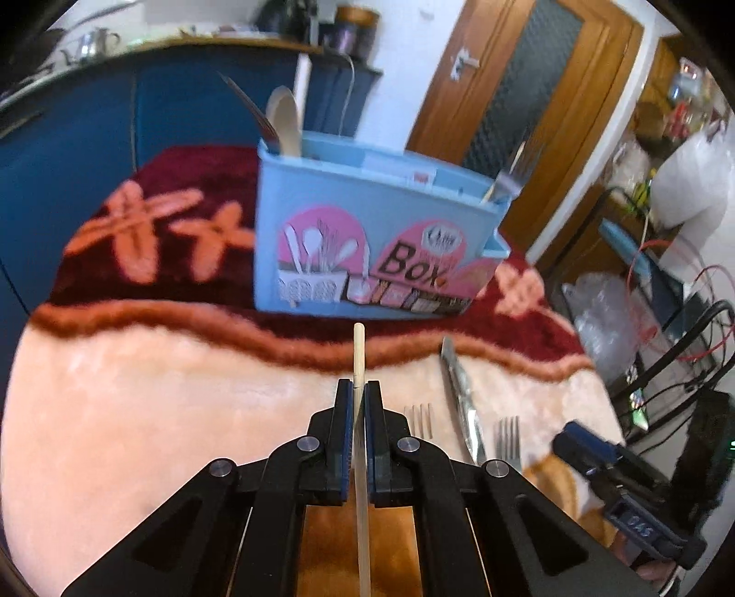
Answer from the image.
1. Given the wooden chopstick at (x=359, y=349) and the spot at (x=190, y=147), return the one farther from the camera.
the spot at (x=190, y=147)
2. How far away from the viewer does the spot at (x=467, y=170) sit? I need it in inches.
47.9 in
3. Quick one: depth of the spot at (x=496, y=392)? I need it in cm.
19.9 cm
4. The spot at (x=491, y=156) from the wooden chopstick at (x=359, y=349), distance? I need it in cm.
141.7 cm
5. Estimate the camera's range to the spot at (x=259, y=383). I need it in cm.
15.2 cm
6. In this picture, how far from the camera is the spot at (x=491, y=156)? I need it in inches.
44.2 in
